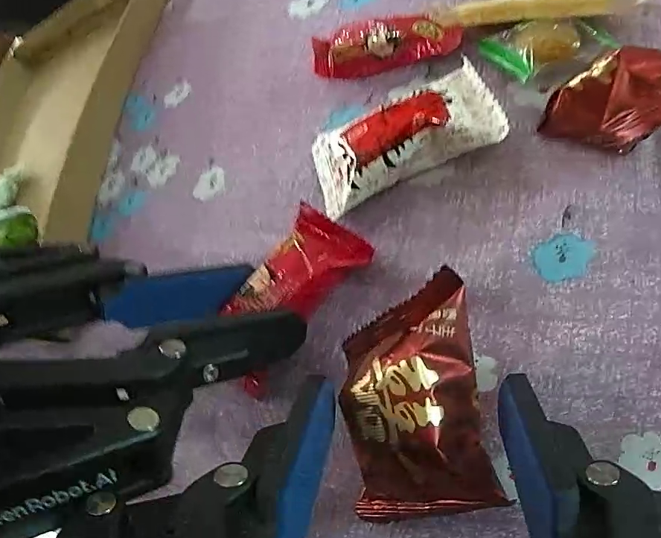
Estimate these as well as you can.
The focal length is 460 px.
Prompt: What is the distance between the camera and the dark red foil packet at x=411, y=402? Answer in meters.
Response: approximately 0.110 meters

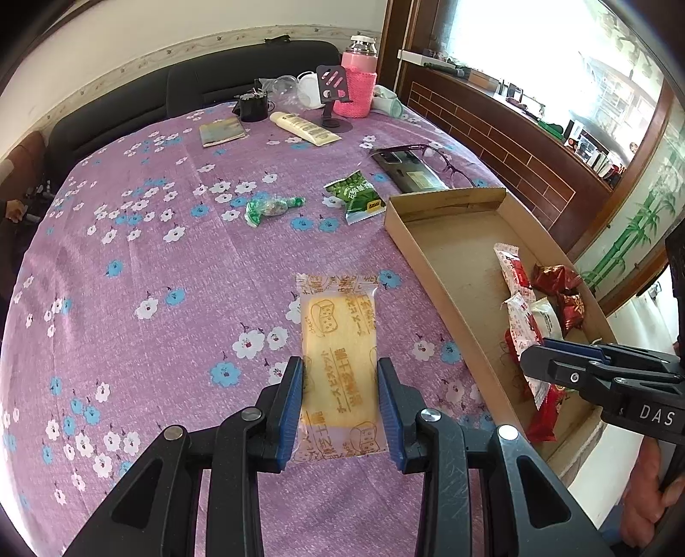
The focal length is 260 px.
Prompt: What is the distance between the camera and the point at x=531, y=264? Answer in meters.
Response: approximately 0.271 meters

